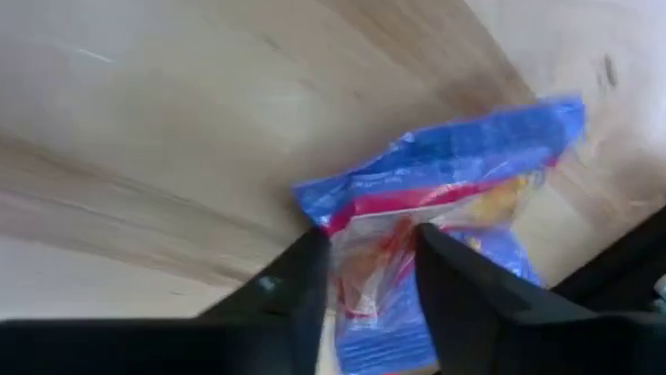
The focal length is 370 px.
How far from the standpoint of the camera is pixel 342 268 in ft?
0.344

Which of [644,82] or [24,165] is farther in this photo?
[644,82]

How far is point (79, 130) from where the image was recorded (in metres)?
0.070

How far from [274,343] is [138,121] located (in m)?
0.051

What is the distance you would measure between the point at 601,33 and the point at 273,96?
0.263 feet

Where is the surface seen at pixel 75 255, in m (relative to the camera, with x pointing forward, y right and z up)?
(0.087, -0.059, -0.016)

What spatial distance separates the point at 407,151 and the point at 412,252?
32 millimetres

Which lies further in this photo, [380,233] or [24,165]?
[380,233]

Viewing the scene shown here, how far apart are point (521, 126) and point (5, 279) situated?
0.418ft

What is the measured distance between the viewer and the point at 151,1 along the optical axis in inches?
2.38

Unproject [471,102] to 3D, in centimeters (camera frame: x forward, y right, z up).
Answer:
(9.0, 3.4, 2.1)

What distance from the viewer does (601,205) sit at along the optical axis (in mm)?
134

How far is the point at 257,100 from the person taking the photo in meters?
0.076

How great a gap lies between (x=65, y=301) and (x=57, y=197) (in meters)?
0.034

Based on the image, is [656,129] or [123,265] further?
[656,129]

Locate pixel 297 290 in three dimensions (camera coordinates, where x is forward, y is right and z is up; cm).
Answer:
(6.6, -0.6, -1.8)

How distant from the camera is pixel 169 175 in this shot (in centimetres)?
8.1

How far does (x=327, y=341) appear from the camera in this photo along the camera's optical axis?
0.438 feet

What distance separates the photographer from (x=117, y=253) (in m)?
0.090

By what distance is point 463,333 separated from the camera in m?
0.074

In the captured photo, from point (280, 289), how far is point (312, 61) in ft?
0.144

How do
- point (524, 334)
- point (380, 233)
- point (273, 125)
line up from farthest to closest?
point (380, 233) > point (273, 125) > point (524, 334)

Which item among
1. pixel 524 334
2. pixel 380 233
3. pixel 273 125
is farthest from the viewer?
pixel 380 233
